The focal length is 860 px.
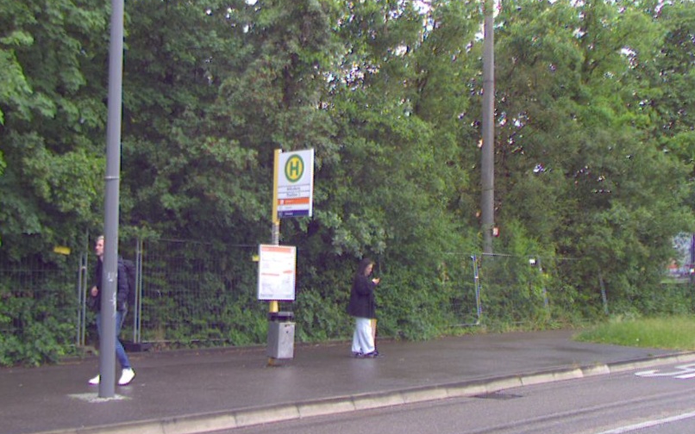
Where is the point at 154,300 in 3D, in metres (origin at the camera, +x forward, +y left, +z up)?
(15.30, 3.53, -1.48)

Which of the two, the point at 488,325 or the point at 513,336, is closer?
the point at 513,336

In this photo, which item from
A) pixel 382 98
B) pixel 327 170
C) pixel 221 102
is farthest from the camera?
pixel 382 98

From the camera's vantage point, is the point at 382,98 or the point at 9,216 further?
the point at 382,98

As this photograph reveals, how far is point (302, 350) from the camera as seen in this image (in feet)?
52.4

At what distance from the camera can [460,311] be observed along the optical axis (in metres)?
22.9

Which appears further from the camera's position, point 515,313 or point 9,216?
point 515,313

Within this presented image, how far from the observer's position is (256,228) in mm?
16426

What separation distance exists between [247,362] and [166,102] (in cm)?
508

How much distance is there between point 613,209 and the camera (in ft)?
89.6

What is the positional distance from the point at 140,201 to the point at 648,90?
24226 millimetres

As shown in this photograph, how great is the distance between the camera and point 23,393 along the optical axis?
9.54 metres

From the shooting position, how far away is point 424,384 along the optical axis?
1188 cm

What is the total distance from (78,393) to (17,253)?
4.01 metres

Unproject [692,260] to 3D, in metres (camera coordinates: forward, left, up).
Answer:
(34.47, -12.89, -1.66)

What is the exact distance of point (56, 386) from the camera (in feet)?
34.3

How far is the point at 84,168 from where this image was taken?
12.9 metres

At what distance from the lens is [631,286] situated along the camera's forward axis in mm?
27648

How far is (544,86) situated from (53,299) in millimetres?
19753

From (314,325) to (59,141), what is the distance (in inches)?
260

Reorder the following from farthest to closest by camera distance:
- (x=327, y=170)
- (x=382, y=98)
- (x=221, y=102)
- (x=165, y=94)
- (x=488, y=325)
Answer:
1. (x=488, y=325)
2. (x=382, y=98)
3. (x=327, y=170)
4. (x=165, y=94)
5. (x=221, y=102)

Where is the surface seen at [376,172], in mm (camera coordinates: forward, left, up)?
(18913, -573, 911)

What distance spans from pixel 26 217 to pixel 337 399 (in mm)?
5394
